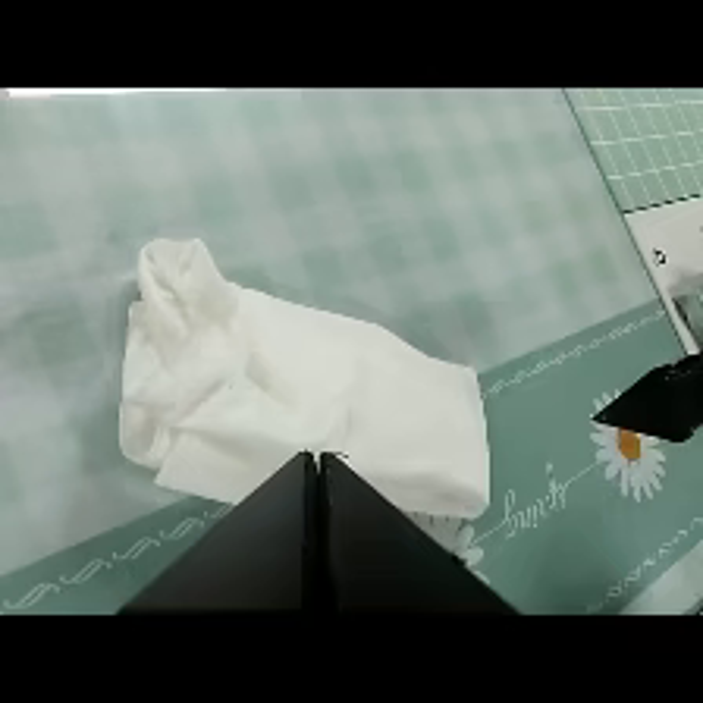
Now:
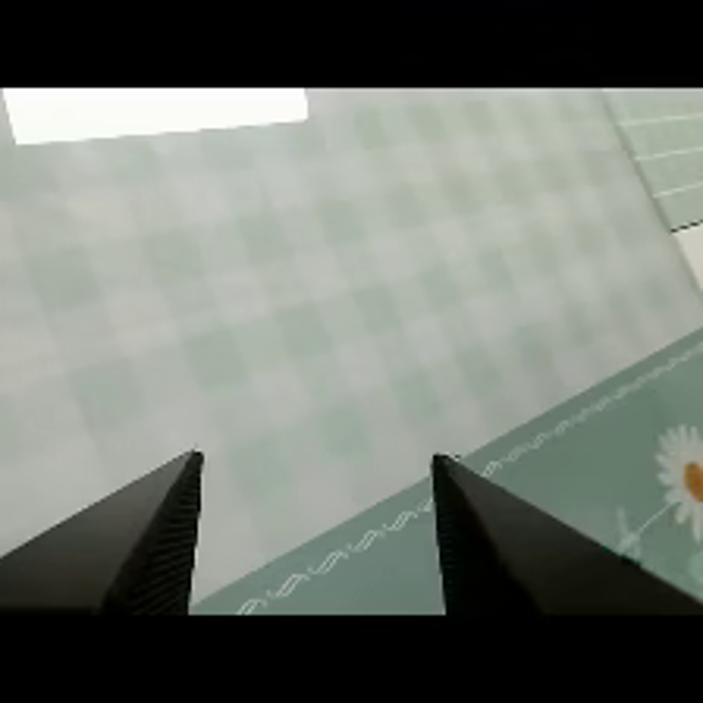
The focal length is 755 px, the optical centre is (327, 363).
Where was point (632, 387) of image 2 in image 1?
[571, 355]
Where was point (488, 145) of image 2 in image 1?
[444, 126]
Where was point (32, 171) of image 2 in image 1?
out of view
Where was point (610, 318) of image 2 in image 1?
[554, 291]
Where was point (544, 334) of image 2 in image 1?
[487, 303]
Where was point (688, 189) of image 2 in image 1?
[642, 173]
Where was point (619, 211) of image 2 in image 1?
[571, 192]
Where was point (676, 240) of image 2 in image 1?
[626, 220]
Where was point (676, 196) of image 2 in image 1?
[629, 178]
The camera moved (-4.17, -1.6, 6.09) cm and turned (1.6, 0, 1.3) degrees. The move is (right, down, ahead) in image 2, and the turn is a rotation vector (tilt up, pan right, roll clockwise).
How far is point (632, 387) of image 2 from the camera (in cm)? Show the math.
Same point in image 1: (571, 355)
Lens distortion: small
With the camera's turn undone = (571, 355) rotated by (-1.6, 0, -1.3) degrees = (571, 371)
Shift in x = 571 - 632 = -61 px
Pixels from centre = 571 - 327 = 244 px
Depth = (focal length · move right - pixels from centre · move ahead) / shift = (755 · (-4.17) - 244 · 6.09) / (-61) = (-3148.35 - 1485.96) / (-61) = -4634.31 / (-61) = 76.0 cm
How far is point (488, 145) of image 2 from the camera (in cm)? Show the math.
Same point in image 1: (444, 126)
Lens distortion: small
With the camera's turn undone = (444, 126) rotated by (-1.6, 0, -1.3) degrees = (438, 146)
Shift in x = 438 - 488 = -50 px
Pixels from centre = 438 - 327 = 111 px
Depth = (focal length · move right - pixels from centre · move ahead) / shift = (755 · (-4.17) - 111 · 6.09) / (-50) = (-3148.35 - 675.99) / (-50) = -3824.34 / (-50) = 76.5 cm
